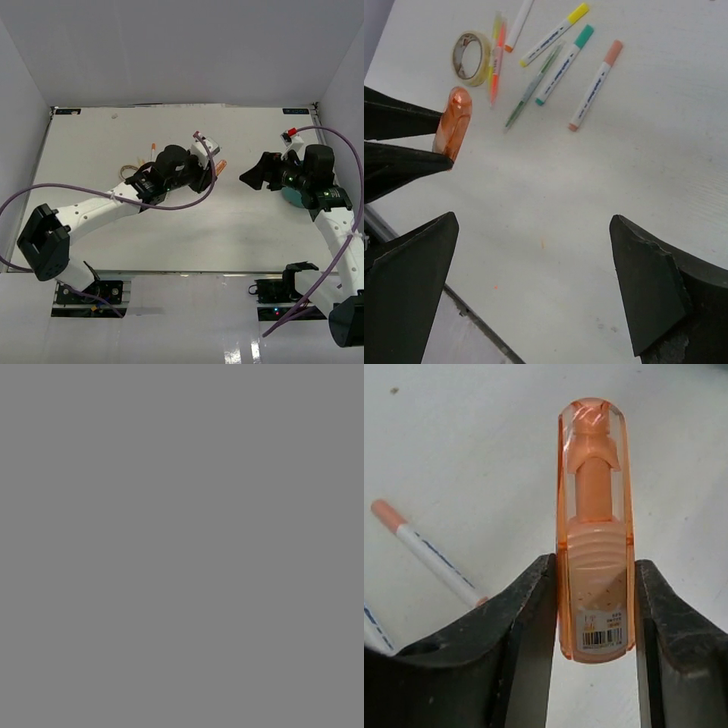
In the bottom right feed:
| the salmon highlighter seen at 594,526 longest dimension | 8.4 centimeters. |
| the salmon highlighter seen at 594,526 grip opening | 2.4 centimeters. |
